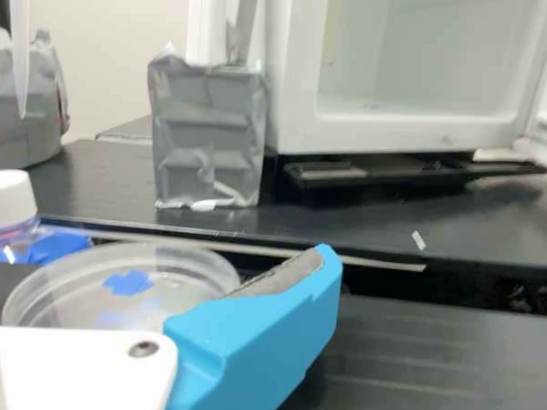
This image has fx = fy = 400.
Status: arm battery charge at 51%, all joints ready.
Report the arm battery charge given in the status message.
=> 51%
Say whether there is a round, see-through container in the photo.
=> Yes, there is a round, see-through container.
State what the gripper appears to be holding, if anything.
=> Nothing that can be seen
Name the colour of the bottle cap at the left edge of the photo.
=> The bottle cap is white.
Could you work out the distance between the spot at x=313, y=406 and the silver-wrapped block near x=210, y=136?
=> 22.7 cm
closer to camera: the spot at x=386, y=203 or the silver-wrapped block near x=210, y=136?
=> the silver-wrapped block near x=210, y=136
